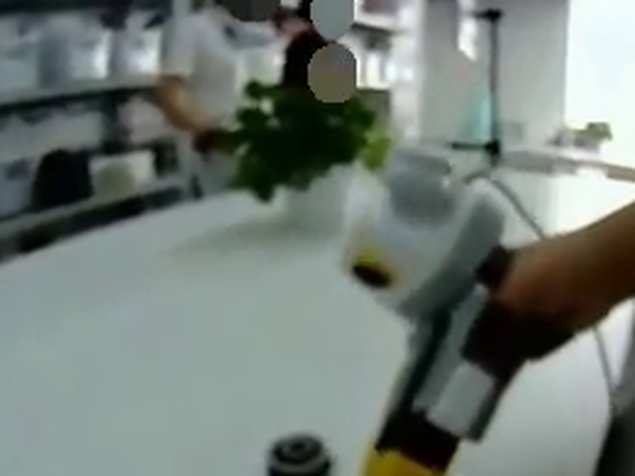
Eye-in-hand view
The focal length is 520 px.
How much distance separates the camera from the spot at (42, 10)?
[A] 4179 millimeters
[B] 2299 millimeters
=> B
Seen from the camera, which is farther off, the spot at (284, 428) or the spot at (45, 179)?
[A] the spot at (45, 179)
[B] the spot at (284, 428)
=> A
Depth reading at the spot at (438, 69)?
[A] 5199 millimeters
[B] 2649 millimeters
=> A
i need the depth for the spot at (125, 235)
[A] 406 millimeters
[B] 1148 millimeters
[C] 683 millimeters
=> B
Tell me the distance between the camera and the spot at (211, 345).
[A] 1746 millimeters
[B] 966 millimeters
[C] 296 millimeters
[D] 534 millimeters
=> D
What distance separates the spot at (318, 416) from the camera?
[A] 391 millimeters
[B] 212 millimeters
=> A
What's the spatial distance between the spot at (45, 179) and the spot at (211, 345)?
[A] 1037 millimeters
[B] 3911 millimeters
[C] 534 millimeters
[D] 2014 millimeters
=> D
